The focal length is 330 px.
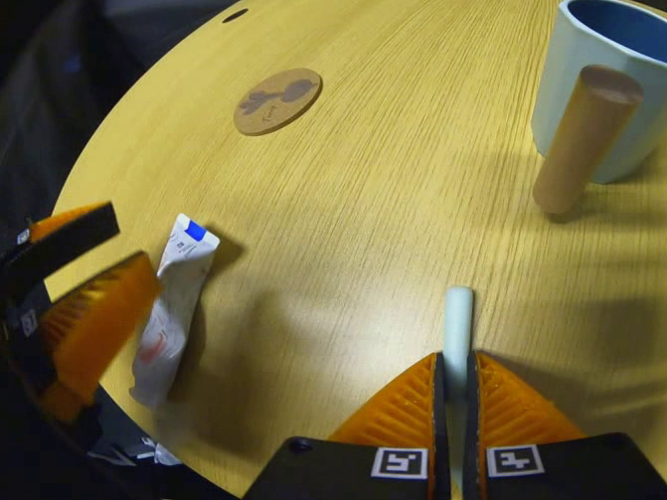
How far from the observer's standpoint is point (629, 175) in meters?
0.122

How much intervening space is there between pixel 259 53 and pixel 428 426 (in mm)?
404

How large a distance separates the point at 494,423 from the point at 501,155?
160 mm

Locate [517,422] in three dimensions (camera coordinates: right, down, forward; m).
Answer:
(0.052, 0.067, 0.077)

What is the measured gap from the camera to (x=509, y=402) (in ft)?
0.296

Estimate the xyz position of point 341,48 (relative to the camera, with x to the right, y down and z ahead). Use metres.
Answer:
(-0.012, -0.213, 0.250)

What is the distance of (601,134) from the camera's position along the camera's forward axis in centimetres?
6.7

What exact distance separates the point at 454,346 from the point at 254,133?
0.221m

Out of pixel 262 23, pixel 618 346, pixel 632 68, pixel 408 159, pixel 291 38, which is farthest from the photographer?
pixel 262 23

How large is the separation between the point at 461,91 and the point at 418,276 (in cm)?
15.0

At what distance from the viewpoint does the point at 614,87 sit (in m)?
0.053

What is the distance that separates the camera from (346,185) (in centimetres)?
19.1

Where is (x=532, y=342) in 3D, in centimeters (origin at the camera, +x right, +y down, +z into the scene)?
(9.0, 5.3, 12.5)

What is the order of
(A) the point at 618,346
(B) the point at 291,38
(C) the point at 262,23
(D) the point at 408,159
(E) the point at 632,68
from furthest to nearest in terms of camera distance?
(C) the point at 262,23 > (B) the point at 291,38 > (D) the point at 408,159 > (A) the point at 618,346 > (E) the point at 632,68

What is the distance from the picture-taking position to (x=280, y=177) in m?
0.213

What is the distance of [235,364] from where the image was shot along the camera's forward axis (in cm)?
18.5

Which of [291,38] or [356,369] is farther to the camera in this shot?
[291,38]

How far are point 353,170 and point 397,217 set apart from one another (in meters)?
0.047

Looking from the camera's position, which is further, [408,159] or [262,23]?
[262,23]

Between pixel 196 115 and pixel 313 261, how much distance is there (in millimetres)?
246

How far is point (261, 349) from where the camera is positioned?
18.0 cm

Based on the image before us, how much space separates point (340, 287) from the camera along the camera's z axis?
0.172m

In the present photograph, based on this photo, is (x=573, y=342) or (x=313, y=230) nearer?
(x=573, y=342)
